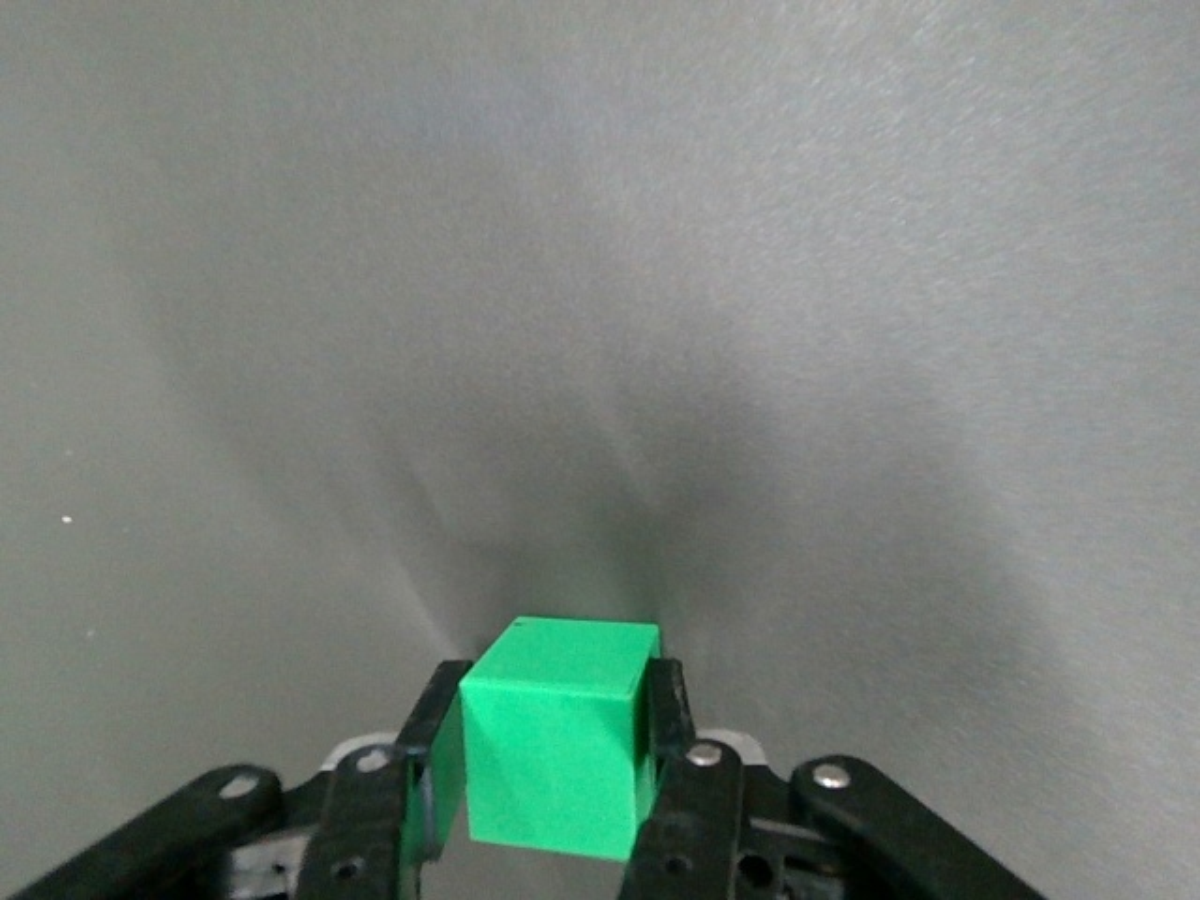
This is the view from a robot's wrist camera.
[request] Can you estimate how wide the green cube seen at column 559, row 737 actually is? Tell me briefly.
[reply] Roughly 34 mm.
